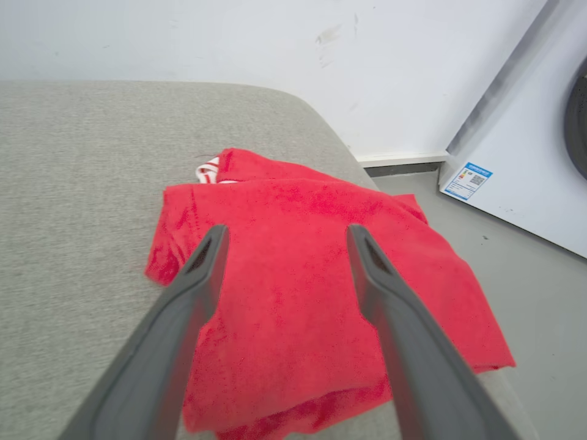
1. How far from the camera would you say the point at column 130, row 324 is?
15.9cm.
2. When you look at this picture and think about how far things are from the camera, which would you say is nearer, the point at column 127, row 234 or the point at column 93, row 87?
The point at column 127, row 234.
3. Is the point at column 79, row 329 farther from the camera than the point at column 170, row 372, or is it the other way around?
The point at column 79, row 329.
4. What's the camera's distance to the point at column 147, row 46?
44.9cm.
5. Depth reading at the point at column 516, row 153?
76.9cm.
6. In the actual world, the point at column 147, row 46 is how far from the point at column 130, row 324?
45.8cm.
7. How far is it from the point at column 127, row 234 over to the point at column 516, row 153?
91.1cm.
